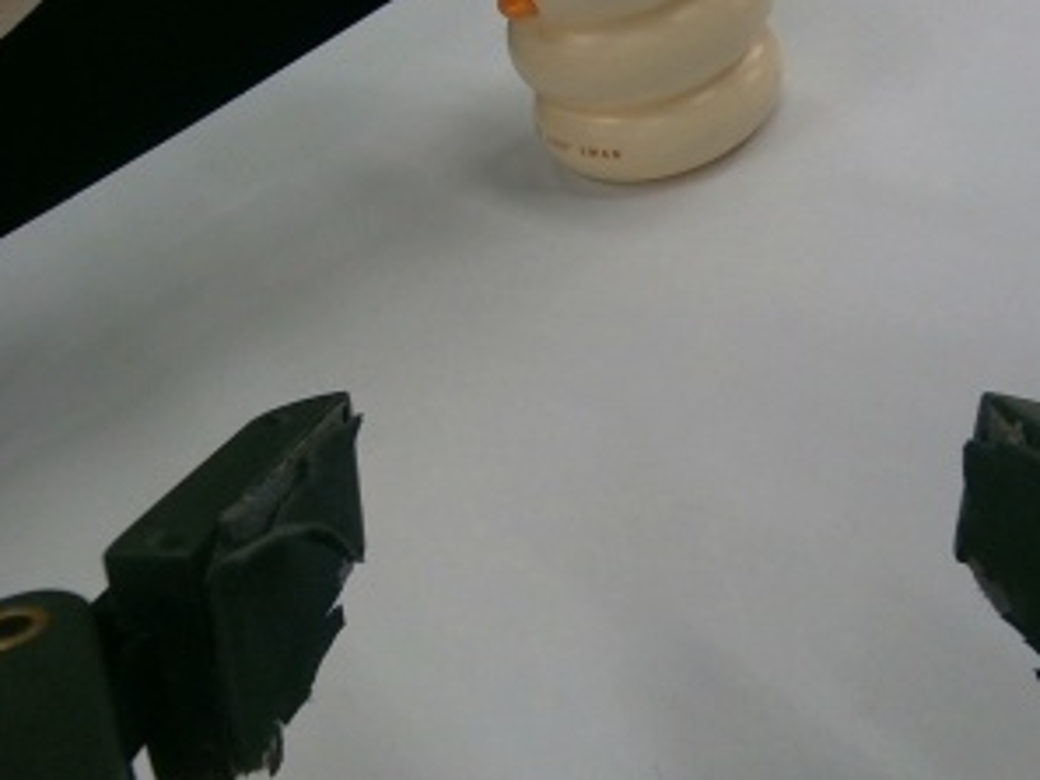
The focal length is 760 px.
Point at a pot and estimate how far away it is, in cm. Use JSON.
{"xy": [653, 75], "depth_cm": 26.3}
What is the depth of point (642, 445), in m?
0.221
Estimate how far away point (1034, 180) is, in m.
0.247
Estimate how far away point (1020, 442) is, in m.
0.083
